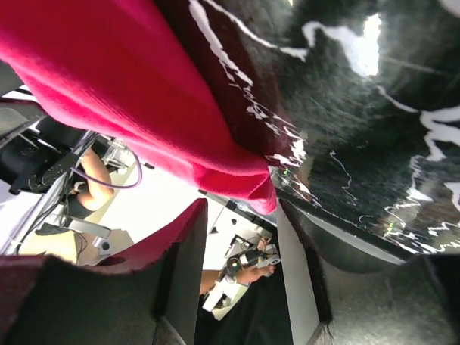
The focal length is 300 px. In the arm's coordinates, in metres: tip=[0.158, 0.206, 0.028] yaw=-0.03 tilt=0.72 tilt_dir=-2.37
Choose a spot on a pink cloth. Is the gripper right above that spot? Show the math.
Pink cloth: pixel (91, 46)
Where the gripper would land: (266, 163)
Offset right in the image ≈ -0.037 m
Offset up in the image ≈ 0.097 m
Image right, in the arm's axes = (cos(yaw), sin(yaw)) = (cos(-0.03), sin(-0.03)) = (1.000, -0.030)
Image up, in the arm's axes = (-sin(yaw), cos(yaw)) = (0.030, 1.000)
Move = offset right · image right + offset up · image up = -0.037 · (1.000, -0.030) + 0.097 · (0.030, 1.000) = (-0.034, 0.098) m
Target = tip + move = (0.158, 0.206) + (-0.034, 0.098) = (0.124, 0.304) m
Distance to move = √((-0.034)² + 0.098²) = 0.104 m
Lined up (within 0.02 m)? 0.104 ≥ 0.02, so no
